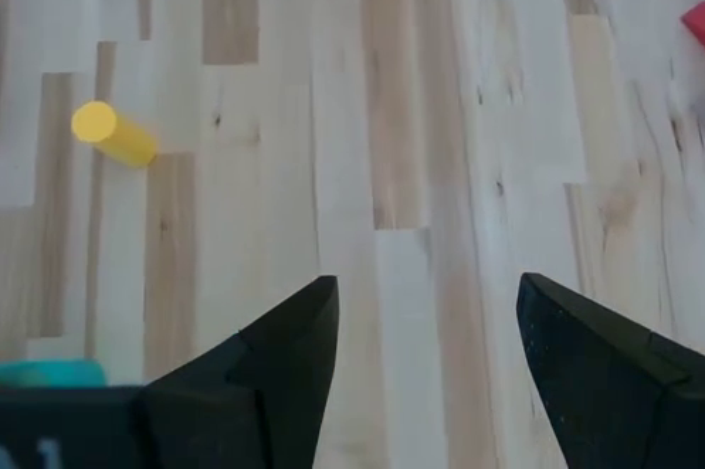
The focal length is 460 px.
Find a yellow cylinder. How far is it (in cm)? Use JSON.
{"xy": [104, 129], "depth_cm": 30.6}
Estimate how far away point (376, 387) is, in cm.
34.0
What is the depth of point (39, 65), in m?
0.38
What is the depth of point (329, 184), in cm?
36.5
